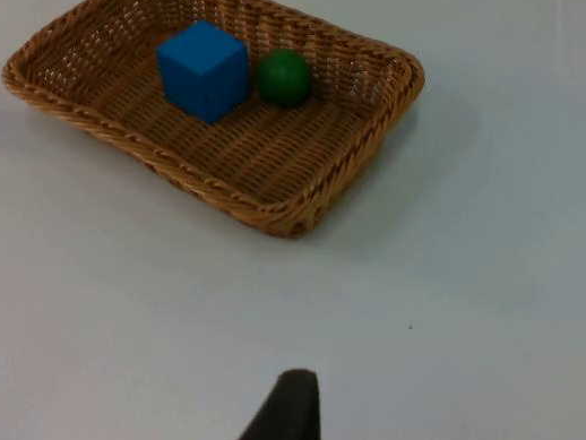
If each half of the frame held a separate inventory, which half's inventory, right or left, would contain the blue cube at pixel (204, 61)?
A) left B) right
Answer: A)
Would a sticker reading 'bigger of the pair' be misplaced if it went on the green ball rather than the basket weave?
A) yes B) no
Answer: A)
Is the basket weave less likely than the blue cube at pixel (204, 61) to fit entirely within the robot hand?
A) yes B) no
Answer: A)
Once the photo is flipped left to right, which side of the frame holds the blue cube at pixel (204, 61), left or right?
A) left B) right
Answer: B)
